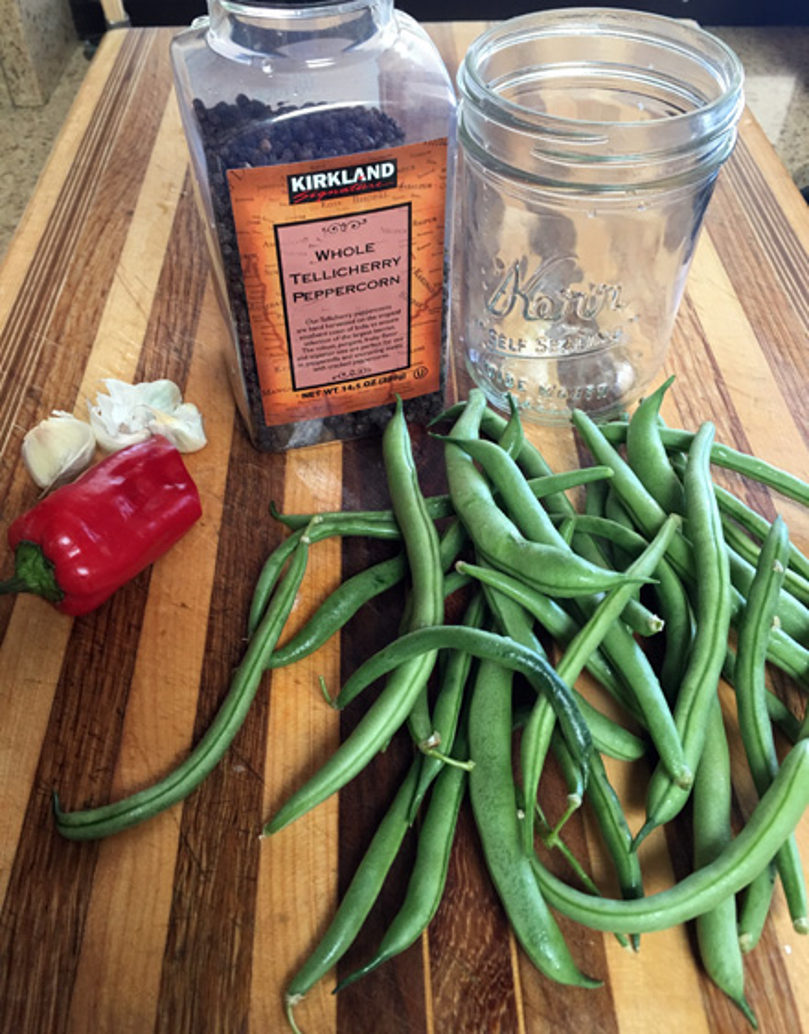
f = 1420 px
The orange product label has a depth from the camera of 0.42m.
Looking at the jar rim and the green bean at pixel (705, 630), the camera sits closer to the green bean.
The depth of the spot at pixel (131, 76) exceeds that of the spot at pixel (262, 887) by 0.25m.
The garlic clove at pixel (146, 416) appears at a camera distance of 0.46m.
